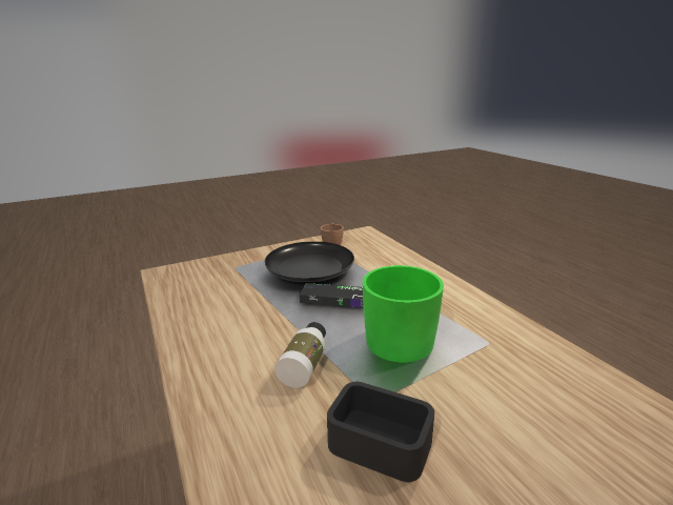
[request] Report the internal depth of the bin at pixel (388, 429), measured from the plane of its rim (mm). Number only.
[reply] 37
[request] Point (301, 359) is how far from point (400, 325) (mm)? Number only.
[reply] 138
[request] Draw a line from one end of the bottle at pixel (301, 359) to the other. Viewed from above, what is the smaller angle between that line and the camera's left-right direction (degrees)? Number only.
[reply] 74
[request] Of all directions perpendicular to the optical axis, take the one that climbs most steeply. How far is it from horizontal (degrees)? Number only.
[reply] 67
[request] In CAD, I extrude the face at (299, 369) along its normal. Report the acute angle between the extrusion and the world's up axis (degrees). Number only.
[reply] 89
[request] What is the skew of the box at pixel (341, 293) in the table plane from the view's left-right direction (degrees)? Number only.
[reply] 10
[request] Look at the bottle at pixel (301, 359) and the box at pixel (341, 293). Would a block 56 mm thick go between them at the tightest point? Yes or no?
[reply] yes
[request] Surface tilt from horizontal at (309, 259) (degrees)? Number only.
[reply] 1
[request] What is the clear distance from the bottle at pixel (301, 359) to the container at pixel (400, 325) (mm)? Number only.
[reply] 58
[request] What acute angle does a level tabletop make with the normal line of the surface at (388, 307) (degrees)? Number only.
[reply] 2
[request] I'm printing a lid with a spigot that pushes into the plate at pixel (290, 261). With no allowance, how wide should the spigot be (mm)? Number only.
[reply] 179
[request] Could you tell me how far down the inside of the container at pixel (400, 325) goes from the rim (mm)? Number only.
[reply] 97
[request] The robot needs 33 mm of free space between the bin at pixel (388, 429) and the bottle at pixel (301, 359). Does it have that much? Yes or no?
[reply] yes
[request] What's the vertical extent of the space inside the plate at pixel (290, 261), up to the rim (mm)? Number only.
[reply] 20
